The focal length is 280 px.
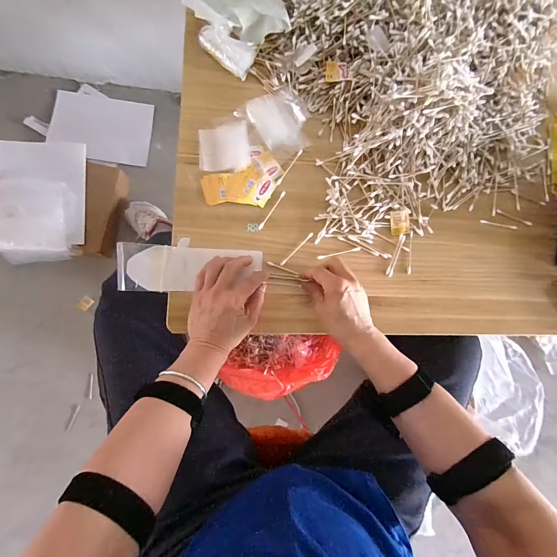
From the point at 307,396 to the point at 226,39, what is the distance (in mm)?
979

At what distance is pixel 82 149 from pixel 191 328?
92.7cm

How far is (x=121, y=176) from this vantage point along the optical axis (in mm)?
1040

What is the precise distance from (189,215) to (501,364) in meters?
0.981

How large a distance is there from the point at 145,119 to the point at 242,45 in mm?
821

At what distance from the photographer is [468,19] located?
0.473 metres

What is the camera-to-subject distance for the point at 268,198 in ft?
1.499

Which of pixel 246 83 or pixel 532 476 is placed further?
pixel 532 476

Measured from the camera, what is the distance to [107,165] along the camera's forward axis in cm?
101.2

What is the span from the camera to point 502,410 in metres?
1.025

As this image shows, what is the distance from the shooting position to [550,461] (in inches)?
42.18

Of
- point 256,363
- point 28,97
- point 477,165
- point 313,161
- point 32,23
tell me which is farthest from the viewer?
point 32,23

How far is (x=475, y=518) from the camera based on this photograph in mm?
273

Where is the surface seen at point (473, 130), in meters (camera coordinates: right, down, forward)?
(0.340, -0.259, 0.496)

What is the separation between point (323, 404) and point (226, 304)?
30.38 inches

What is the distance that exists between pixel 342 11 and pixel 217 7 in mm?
202

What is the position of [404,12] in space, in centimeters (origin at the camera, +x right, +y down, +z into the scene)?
(20.9, -44.1, 47.3)

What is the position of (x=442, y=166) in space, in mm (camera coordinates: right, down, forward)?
(292, -199, 507)

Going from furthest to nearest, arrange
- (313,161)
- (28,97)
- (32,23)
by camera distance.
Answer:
(32,23), (28,97), (313,161)

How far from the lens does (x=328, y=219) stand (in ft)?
1.537

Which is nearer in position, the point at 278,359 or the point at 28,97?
the point at 278,359

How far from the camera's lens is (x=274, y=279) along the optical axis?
0.442 metres

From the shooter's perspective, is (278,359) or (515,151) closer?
(515,151)
